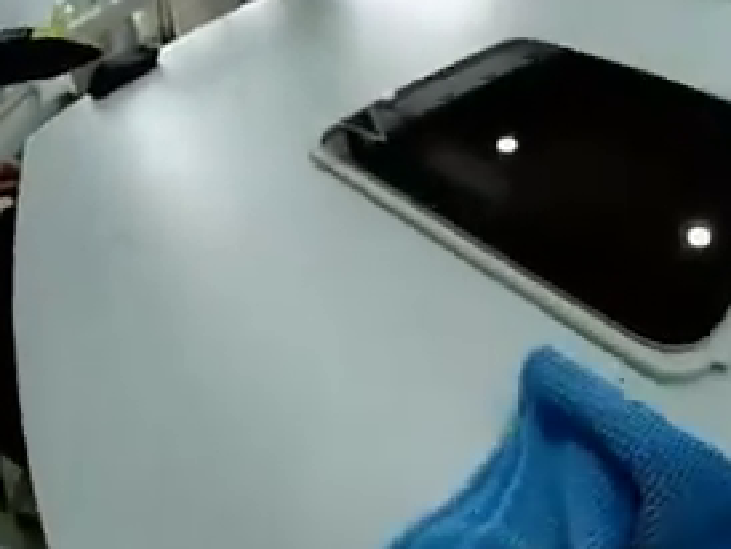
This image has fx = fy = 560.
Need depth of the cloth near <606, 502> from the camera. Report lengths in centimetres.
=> 10.5
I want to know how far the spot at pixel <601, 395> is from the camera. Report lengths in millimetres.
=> 120
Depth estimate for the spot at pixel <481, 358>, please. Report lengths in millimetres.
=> 175
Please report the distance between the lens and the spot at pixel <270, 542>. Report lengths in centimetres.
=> 15.3
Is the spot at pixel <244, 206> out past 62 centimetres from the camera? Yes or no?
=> no
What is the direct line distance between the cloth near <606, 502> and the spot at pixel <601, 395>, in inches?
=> 1.0
